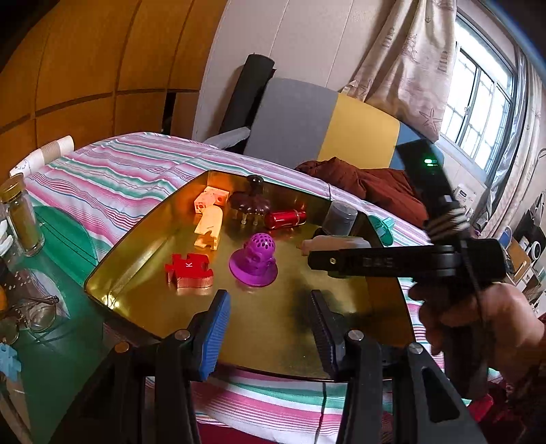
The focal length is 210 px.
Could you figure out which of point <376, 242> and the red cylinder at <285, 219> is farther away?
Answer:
For point <376, 242> versus the red cylinder at <285, 219>, the deeper object is the red cylinder at <285, 219>.
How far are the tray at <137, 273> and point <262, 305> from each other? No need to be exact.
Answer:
Straight-line distance, the tray at <137, 273> to point <262, 305>: 5 inches.
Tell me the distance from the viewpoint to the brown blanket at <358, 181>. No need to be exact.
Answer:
Relative to the camera, the brown blanket at <358, 181> sits at a depth of 22 inches.
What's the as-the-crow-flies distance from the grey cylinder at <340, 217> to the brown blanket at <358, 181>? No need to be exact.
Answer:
The straight-line distance between the grey cylinder at <340, 217> and the brown blanket at <358, 181> is 14 inches.
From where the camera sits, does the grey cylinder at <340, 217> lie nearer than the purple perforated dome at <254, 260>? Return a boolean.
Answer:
False
